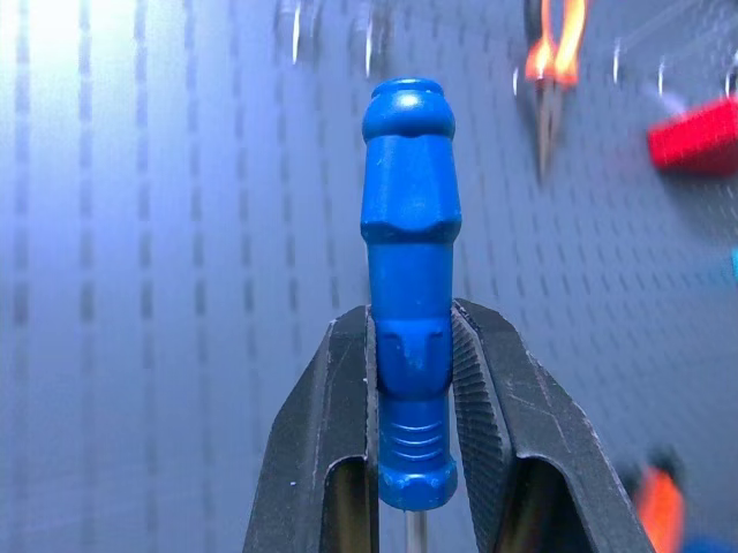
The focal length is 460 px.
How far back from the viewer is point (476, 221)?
0.317 metres

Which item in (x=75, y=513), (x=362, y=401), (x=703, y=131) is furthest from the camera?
(x=703, y=131)

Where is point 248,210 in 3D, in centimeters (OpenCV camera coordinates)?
(-6.8, -3.8, 25.5)

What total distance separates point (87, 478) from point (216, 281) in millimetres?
108

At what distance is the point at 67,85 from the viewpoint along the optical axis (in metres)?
0.229

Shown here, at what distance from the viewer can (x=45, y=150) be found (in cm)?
22.0

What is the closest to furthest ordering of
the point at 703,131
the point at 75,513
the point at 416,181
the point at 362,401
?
1. the point at 362,401
2. the point at 416,181
3. the point at 75,513
4. the point at 703,131

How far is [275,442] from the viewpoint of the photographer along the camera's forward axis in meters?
0.065

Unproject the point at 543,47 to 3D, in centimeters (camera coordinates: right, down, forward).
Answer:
(13.5, -17.8, 34.6)

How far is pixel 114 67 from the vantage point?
240 millimetres

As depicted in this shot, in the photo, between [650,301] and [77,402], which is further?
[650,301]

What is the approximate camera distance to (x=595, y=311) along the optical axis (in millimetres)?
356

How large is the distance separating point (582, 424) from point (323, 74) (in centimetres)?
27.4

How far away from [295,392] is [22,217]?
0.692ft

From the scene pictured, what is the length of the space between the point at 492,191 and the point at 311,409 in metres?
0.288

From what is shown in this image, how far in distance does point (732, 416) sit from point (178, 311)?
1.594 ft

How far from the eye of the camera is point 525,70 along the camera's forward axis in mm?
356

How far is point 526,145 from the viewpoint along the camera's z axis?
346 millimetres

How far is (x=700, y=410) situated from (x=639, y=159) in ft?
0.760

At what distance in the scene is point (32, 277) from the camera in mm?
208

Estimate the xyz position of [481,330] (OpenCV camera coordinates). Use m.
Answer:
(0.021, 0.010, 0.085)

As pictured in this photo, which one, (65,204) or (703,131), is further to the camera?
(703,131)

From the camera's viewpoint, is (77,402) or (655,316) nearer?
(77,402)
